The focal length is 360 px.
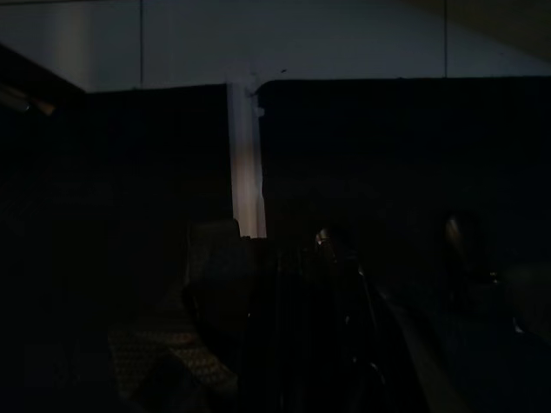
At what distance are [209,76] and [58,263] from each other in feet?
1.558

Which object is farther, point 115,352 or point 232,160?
point 232,160

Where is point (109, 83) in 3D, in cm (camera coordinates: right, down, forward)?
(-33.1, -24.4, 69.9)

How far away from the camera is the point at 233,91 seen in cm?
67.6

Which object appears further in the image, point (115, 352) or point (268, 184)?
point (268, 184)

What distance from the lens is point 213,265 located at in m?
0.109

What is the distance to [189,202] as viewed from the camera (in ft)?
2.247

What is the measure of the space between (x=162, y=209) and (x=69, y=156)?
8.62 inches

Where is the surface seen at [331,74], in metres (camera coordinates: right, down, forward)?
(0.106, -0.250, 0.663)

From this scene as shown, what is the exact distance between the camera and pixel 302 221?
673 mm

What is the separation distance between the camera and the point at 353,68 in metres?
0.660

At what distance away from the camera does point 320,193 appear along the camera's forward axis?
2.191 feet

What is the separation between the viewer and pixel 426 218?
0.656 metres

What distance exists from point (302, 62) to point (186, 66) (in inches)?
8.94

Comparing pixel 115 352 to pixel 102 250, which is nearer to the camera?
pixel 115 352

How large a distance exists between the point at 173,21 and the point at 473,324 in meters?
0.821

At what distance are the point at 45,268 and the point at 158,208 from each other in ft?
0.849

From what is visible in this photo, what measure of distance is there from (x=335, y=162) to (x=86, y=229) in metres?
0.505

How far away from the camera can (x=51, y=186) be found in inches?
27.57

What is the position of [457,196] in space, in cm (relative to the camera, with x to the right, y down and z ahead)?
(33.8, -1.8, 65.0)

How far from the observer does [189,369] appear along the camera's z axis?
92mm
